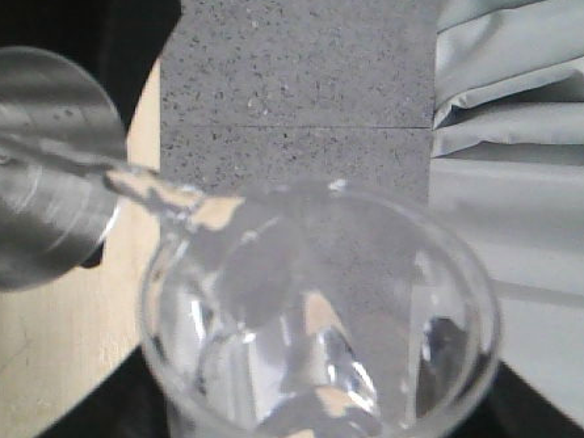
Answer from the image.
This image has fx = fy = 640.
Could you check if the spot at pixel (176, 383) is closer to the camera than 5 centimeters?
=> No
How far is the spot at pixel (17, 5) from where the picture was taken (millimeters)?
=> Around 142 millimeters.
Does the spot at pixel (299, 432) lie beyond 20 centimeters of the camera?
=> No
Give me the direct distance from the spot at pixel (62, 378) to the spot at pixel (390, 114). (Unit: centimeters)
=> Approximately 32.5 centimeters.
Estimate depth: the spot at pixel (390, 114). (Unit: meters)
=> 0.507 meters from the camera.
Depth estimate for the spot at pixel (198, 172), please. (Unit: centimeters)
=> Looks like 35.0 centimeters.
